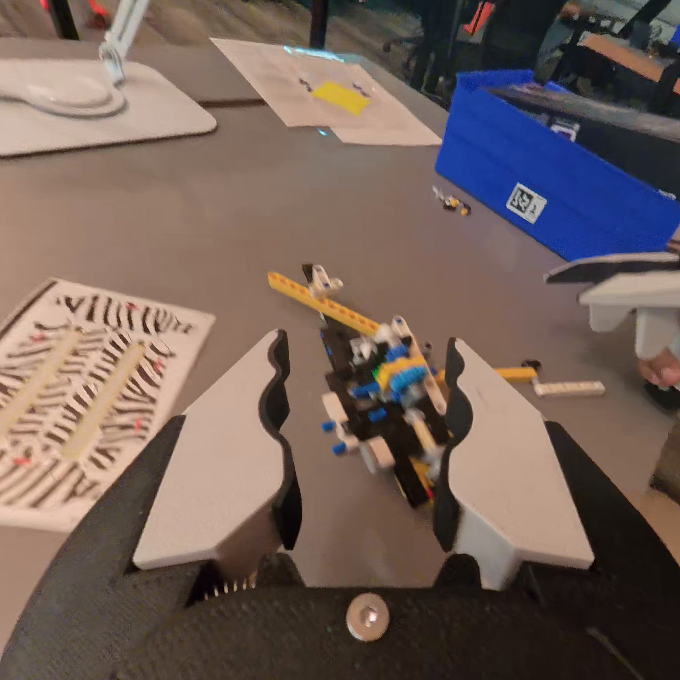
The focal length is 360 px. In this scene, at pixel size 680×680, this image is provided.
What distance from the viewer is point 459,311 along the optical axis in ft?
1.051

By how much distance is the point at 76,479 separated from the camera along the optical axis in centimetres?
18.3

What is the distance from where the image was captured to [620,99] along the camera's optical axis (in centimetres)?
141.2

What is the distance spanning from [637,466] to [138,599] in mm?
325

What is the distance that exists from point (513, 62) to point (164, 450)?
279.4cm

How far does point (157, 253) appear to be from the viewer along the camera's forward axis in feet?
0.971

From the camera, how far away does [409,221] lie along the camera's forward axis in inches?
15.73

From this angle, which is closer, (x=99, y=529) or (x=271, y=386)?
(x=99, y=529)

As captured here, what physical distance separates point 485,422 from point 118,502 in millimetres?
82

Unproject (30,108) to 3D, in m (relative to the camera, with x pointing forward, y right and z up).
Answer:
(0.378, -0.276, 0.206)

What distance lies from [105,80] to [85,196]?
20.2 centimetres

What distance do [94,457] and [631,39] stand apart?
2164 millimetres

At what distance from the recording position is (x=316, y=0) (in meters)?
2.117

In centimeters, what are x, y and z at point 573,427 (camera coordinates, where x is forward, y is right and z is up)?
(25.7, 18.4, -6.9)

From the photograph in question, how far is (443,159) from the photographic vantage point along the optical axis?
0.477m

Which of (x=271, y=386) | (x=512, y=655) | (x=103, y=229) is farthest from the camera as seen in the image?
(x=103, y=229)

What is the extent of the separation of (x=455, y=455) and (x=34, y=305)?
0.900 ft

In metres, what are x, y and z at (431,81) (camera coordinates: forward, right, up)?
(2.770, 0.697, 1.875)

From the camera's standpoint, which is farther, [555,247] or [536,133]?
[555,247]

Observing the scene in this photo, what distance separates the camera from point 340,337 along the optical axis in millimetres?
255

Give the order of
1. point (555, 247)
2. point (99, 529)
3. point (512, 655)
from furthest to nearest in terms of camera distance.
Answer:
1. point (555, 247)
2. point (99, 529)
3. point (512, 655)

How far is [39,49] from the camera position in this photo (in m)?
0.462
